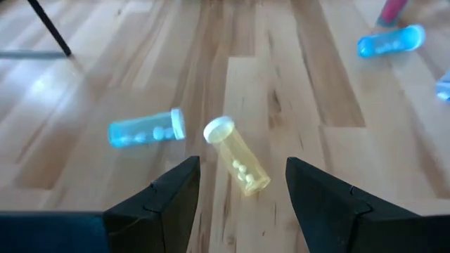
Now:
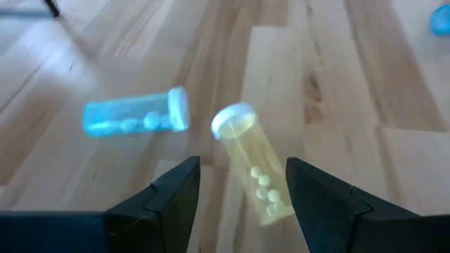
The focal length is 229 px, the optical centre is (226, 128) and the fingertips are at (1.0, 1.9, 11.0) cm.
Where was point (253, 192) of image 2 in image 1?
[236, 176]
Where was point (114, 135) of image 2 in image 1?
[132, 145]
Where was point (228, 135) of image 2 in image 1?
[216, 140]
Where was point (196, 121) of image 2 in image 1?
[191, 131]
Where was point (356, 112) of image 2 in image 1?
[306, 118]
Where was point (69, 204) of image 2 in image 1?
[103, 198]
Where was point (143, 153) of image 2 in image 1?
[154, 157]
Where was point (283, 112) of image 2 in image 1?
[253, 121]
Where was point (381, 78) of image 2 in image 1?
[323, 92]
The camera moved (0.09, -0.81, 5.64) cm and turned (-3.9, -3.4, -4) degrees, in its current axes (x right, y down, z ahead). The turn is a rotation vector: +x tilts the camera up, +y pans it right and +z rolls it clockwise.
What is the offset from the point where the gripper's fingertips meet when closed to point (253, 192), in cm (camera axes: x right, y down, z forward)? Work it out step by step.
In image 1: (236, 176)
Lens distortion: small
Without the rotation = (236, 176) rotated by (3.9, 3.4, 4) degrees = (247, 161)
Shift in y = 161 - 192 = -31 px
Pixels from centre = 161 - 128 = 33 px
Depth = (focal length * move down - pixels from centre * move ahead) / shift = (229 * (-0.81) - 33 * 5.64) / (-31) = (-185.49 - 186.12) / (-31) = -371.61 / (-31) = 12.0 cm
Right of the camera = (x - centre x) * depth / focal length = (253 - 226) * 12.0 / 229 = 1.4 cm
Down from the camera = (y - centre y) * depth / focal length = (192 - 128) * 12.0 / 229 = 3.4 cm
From the fingertips = (right, down, depth) - fingertips = (1.4, 3.4, 12.0) - (1.0, 1.9, 11.0) = (0.4, 1.5, 1.0) cm
Between the fingers? maybe
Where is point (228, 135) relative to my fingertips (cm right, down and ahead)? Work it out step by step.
In image 1: (216, 140)
Lens distortion: small
Without the rotation = (216, 140) rotated by (3.9, 3.4, 4) degrees = (229, 124)
Shift in y = 124 - 135 = -11 px
Pixels from centre = 124 - 128 = -4 px
Depth = (focal length * move down - pixels from centre * move ahead) / shift = (229 * (-0.81) - (-4) * 5.64) / (-11) = (-185.49 - (-22.56)) / (-11) = -162.93 / (-11) = 14.8 cm
Right of the camera = (x - centre x) * depth / focal length = (228 - 226) * 14.8 / 229 = 0.1 cm
Down from the camera = (y - centre y) * depth / focal length = (135 - 128) * 14.8 / 229 = 0.5 cm
From the fingertips = (right, down, depth) - fingertips = (0.1, 0.5, 14.8) - (1.0, 1.9, 11.0) = (-0.9, -1.4, 3.8) cm
Between the fingers? no
